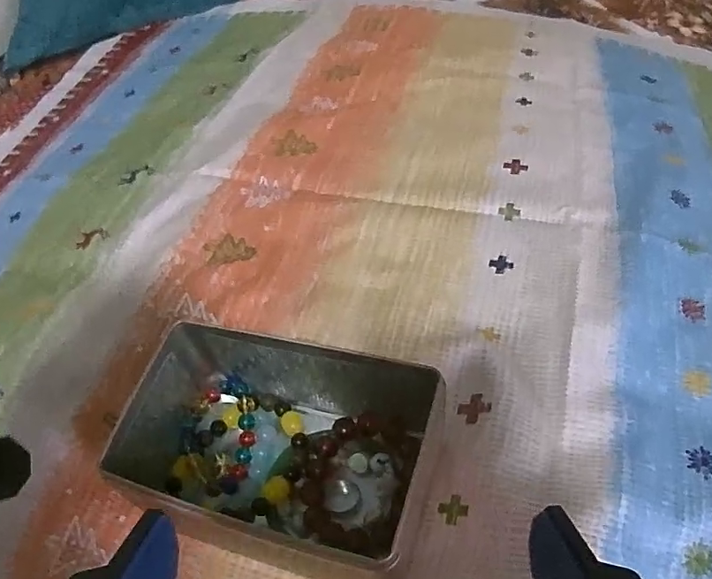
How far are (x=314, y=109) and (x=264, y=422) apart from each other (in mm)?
338

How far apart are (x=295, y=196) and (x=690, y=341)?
0.31 m

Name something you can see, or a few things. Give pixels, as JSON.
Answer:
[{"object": "tin", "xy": [415, 456]}]

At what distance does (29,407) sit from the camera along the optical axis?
1.029 feet

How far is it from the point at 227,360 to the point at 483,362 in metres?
0.15

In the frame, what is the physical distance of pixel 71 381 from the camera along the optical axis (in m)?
0.32

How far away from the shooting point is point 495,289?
1.143ft

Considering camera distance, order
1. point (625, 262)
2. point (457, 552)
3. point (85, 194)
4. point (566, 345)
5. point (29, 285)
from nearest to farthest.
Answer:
point (457, 552) → point (566, 345) → point (625, 262) → point (29, 285) → point (85, 194)

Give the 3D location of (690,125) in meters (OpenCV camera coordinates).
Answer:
(0.343, -0.187, 0.474)

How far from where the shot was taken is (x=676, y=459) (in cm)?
25.5

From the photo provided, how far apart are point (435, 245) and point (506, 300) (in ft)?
0.22

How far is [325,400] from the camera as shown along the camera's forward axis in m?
0.28

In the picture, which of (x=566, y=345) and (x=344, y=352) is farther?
(x=566, y=345)

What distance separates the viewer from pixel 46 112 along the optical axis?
631 millimetres

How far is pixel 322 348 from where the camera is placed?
0.25 metres

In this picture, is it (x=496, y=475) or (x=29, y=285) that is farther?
(x=29, y=285)

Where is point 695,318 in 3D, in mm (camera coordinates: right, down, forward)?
(230, 11, 318)

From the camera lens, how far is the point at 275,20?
27.35 inches
